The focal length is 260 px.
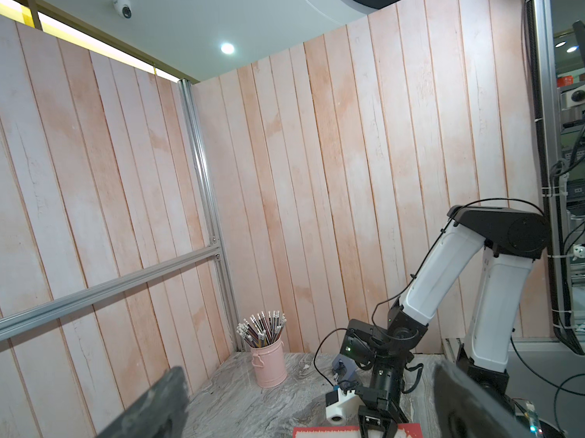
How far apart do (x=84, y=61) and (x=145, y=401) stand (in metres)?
0.869

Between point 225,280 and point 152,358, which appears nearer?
point 152,358

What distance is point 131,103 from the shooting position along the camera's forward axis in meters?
0.776

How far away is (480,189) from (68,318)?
39.27 inches

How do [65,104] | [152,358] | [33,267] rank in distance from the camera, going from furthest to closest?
[152,358], [65,104], [33,267]

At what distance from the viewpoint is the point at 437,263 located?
452 mm

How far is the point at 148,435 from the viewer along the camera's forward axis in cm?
7.3

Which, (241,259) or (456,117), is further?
(241,259)

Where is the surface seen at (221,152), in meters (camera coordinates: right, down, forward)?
(-0.242, -0.216, 0.938)

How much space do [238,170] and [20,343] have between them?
637mm

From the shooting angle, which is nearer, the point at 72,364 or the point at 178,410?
the point at 178,410

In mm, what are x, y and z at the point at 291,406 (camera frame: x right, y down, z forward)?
(0, 432, 634)

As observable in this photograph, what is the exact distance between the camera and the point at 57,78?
63.2 cm

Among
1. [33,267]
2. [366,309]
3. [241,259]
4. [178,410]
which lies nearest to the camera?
[178,410]

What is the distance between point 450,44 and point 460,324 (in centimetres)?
71.2

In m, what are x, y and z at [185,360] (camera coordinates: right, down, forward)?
(-0.313, 0.392, 0.790)

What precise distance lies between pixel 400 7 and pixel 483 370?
813 mm

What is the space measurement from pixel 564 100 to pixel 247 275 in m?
0.978

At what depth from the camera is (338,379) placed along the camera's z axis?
0.668 m

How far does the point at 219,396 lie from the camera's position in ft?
2.426

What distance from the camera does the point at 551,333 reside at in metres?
0.628

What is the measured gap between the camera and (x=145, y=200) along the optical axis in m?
0.768

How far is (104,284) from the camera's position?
2.039 ft
